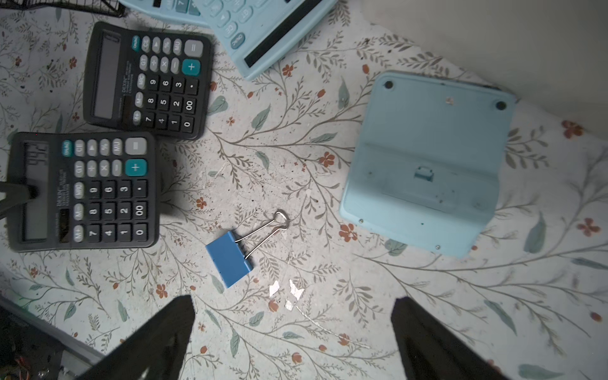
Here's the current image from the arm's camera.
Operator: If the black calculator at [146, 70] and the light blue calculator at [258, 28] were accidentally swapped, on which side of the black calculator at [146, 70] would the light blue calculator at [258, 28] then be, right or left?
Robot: left
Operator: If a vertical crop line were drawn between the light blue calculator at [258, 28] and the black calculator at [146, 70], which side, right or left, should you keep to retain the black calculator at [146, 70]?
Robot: left
